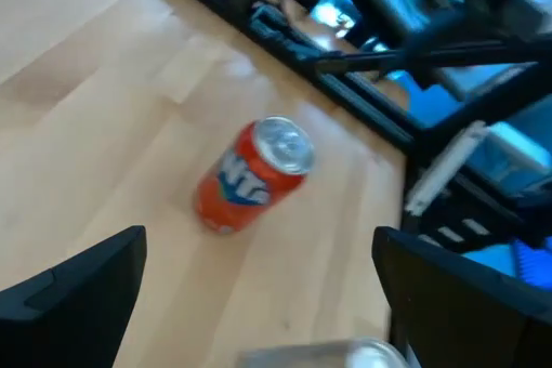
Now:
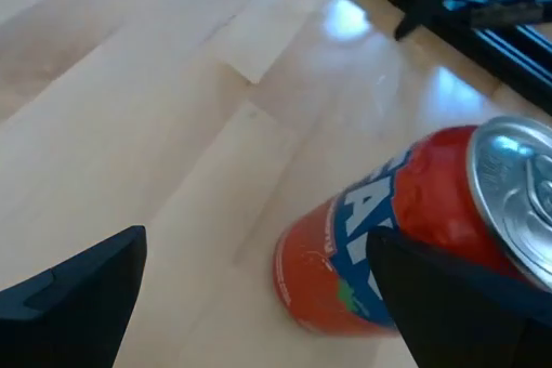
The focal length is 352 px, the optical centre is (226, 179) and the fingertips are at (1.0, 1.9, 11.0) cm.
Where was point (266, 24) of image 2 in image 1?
[188, 68]
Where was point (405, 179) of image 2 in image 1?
[240, 148]
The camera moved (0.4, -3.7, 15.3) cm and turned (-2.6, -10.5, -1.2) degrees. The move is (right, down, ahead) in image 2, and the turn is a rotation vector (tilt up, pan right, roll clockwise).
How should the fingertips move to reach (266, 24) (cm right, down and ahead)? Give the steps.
In image 1: (188, 68)
Lens distortion: small
Without the rotation = (188, 68) rotated by (2.6, 10.5, 1.2) degrees = (255, 50)
Disparity in y = 50 − 24 = 26 px
Pixels from centre = 50 − 179 = -129 px
Depth = (focal length × move down − pixels from centre × move ahead) ÷ disparity = (352 × (-3.7) − (-129) × 15.3) ÷ 26 = (-1302.4 − (-1973.7)) ÷ 26 = 671.3 ÷ 26 = 25.8 cm
Right of the camera = (x − centre x) × depth ÷ focal length = (266 − 226) × 25.8 ÷ 352 = 2.9 cm
Down from the camera = (y − centre y) × depth ÷ focal length = (24 − 179) × 25.8 ÷ 352 = -11.4 cm
From the fingertips = (right, down, depth) − fingertips = (2.9, -11.4, 25.8) − (1.0, 1.9, 11.0) = (1.9, -13.3, 14.8) cm
Between the fingers? no
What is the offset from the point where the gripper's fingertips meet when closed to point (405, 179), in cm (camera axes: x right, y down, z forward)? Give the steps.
In image 1: (240, 148)
Lens distortion: small
Without the rotation = (240, 148) rotated by (2.6, 10.5, 1.2) degrees = (307, 132)
Disparity in x = 307 − 405 = -98 px
Pixels from centre = 307 − 226 = 81 px
Depth = (focal length × move right − pixels from centre × move ahead) ÷ disparity = (352 × 0.4 − 81 × 15.3) ÷ (-98) = (140.8 − 1239.3) ÷ (-98) = -1098.5 ÷ (-98) = 11.2 cm
Right of the camera = (x − centre x) × depth ÷ focal length = (405 − 226) × 11.2 ÷ 352 = 5.7 cm
Down from the camera = (y − centre y) × depth ÷ focal length = (179 − 179) × 11.2 ÷ 352 = 0.0 cm
From the fingertips = (right, down, depth) − fingertips = (5.7, 0.0, 11.2) − (1.0, 1.9, 11.0) = (4.7, -1.9, 0.2) cm
Between the fingers? maybe
